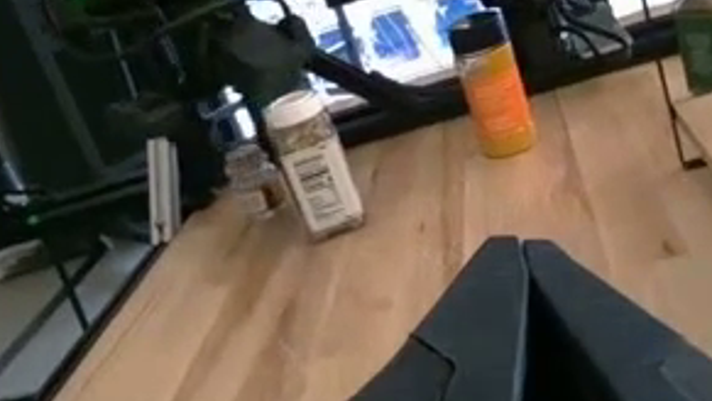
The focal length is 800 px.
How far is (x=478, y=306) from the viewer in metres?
0.083

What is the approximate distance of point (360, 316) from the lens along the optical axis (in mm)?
494

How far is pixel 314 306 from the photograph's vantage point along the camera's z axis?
52.9 cm

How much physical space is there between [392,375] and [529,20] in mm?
702

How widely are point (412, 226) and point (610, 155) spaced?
0.154 metres

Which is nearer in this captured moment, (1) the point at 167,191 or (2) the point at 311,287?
(2) the point at 311,287

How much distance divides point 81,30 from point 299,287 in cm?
23.8

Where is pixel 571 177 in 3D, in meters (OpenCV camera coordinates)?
(0.155, -0.017, 0.558)

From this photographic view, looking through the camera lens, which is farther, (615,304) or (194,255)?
(194,255)

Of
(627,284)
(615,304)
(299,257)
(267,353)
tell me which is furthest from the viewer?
(299,257)

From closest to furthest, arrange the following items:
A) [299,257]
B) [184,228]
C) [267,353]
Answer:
1. [267,353]
2. [299,257]
3. [184,228]

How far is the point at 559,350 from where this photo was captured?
7.9 cm

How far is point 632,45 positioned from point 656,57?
0.087ft

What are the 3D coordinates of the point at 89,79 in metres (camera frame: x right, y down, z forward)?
(-0.854, -0.398, 2.657)

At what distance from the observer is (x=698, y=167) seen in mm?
500

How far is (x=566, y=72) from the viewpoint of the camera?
2.418 ft

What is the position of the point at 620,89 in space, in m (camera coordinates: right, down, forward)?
(0.235, -0.098, 0.677)

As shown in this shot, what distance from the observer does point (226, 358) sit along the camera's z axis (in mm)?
511

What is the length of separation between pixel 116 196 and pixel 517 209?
483 millimetres

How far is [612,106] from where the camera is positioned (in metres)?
0.649

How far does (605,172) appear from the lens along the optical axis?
1.779 feet

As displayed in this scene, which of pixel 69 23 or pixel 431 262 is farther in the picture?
pixel 69 23

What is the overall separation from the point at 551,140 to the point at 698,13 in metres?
0.149
